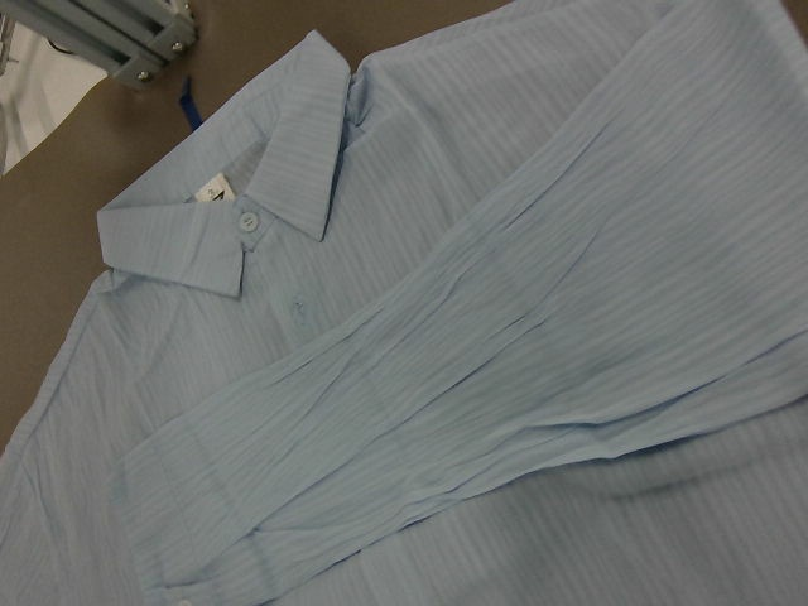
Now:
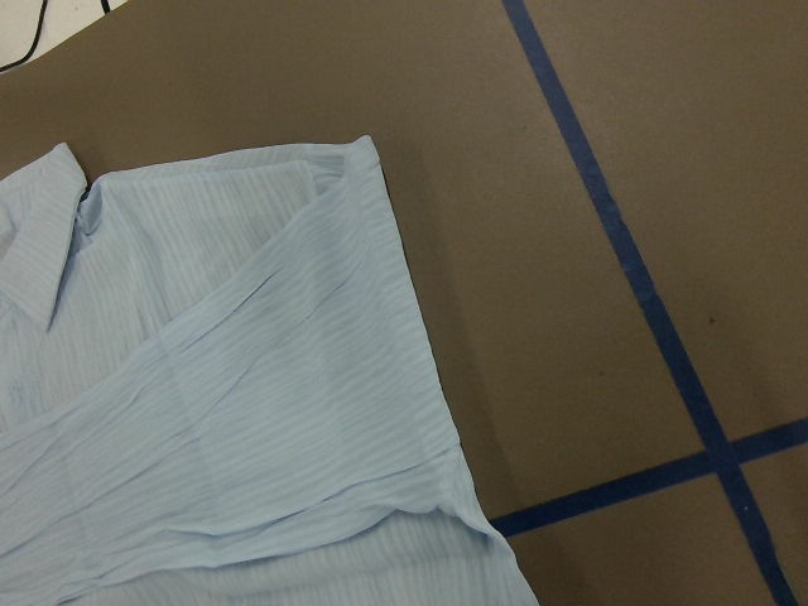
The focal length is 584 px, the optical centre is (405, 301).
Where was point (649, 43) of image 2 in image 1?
out of view
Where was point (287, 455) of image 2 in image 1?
[677, 321]
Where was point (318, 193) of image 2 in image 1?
[661, 15]
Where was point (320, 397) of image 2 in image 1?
[712, 246]
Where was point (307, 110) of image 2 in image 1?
out of view
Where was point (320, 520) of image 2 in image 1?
[748, 389]
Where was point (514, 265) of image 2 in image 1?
out of view
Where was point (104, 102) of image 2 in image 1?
out of view
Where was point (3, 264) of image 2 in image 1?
[256, 177]
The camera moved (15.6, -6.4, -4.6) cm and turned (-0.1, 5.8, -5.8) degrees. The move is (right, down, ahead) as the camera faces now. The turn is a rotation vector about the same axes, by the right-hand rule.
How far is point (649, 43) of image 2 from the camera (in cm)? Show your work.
Same point in image 1: out of view, so can't triangulate
Depth ≈ 29.8 cm
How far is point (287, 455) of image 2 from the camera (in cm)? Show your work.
Same point in image 1: (677, 321)
Lens distortion: small
With the camera's turn undone = (677, 321) rotated by (0.1, -5.8, 5.8) degrees = (605, 343)
Disparity in x = 605 - 287 = 318 px
Pixels from centre = 605 - 405 = 200 px
Depth = (focal length · move right - pixels from centre · move ahead) / disparity = (584 · 15.6 - 200 · (-4.6)) / 318 = (9110.4 - (-920)) / 318 = 10030.4 / 318 = 31.5 cm
